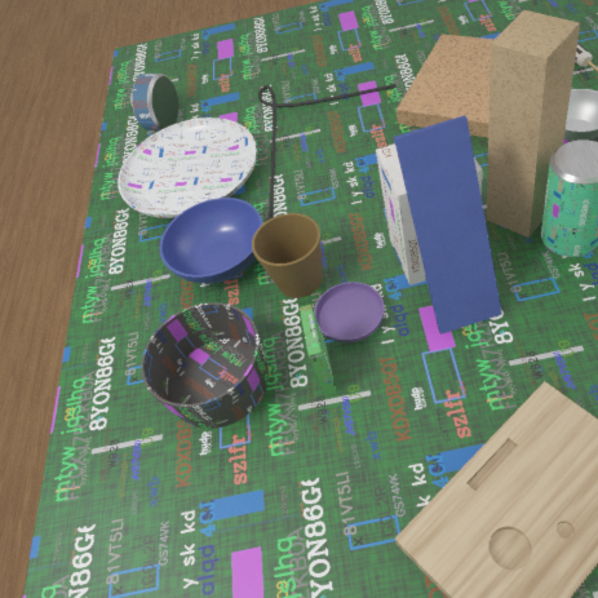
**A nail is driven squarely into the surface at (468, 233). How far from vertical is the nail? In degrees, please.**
64°

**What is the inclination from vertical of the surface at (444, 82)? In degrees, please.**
90°

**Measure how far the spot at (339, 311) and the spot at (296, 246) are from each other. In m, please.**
0.10 metres

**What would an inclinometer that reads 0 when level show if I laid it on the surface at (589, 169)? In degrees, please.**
0°

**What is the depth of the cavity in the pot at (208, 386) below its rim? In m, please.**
0.06 metres

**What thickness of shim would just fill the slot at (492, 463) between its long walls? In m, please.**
0.01 metres

